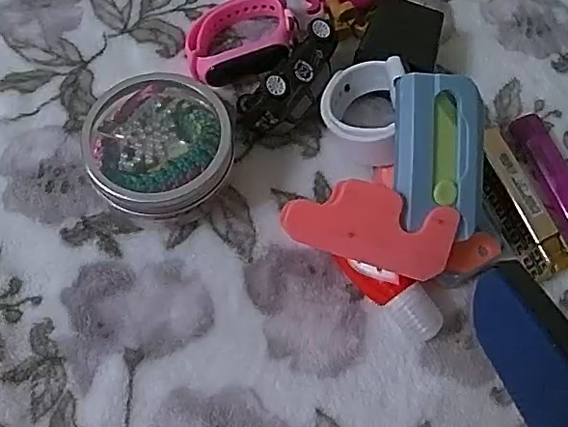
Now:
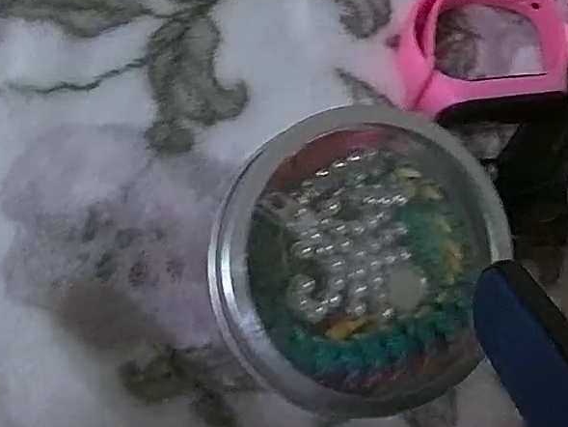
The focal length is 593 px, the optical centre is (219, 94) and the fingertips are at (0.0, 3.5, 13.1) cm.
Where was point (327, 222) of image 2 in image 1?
[134, 130]
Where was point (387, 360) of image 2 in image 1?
[166, 178]
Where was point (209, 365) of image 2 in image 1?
[104, 222]
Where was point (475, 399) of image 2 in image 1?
[268, 222]
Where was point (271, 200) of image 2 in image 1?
[109, 128]
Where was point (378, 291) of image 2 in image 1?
[160, 151]
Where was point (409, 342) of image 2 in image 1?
[177, 169]
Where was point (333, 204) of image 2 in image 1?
[137, 122]
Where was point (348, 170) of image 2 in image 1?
[144, 107]
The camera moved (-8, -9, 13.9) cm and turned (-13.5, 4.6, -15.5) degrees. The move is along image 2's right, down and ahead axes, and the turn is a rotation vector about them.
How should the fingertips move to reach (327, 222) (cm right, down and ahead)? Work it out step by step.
In image 1: (134, 130)
Lens distortion: small
Corrected for the turn = (134, 130) rotated by (13.5, -4.6, 15.5) degrees = (96, -41)
Disparity in y = -41 - 222 = -263 px
Pixels from centre = -41 - 94 = -135 px
Depth = (focal length * move down - pixels from centre * move ahead) / disparity = (593 * (-9) - (-135) * 13.9) / (-263) = (-5337 - (-1876.5)) / (-263) = -3460.5 / (-263) = 13.2 cm
Right of the camera = (x - centre x) * depth / focal length = (327 - 219) * 13.2 / 593 = 2.4 cm
Down from the camera = (y - centre y) * depth / focal length = (222 - 94) * 13.2 / 593 = 2.8 cm
Offset = (right, down, depth) - fingertips = (2.4, 2.8, 13.2) - (0.0, 3.5, 13.1) = (2.4, -0.7, 0.1) cm
Between the fingers? maybe
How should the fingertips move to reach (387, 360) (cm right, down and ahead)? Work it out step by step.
In image 1: (166, 178)
Lens distortion: too large to triangulate
Estimated depth: about 11.5 cm
Right of the camera: about 3.6 cm
Down from the camera: about 5.7 cm
Offset = (right, down, depth) - fingertips = (3.6, 5.7, 11.5) - (0.0, 3.5, 13.1) = (3.6, 2.2, -1.6) cm
Between the fingers? maybe
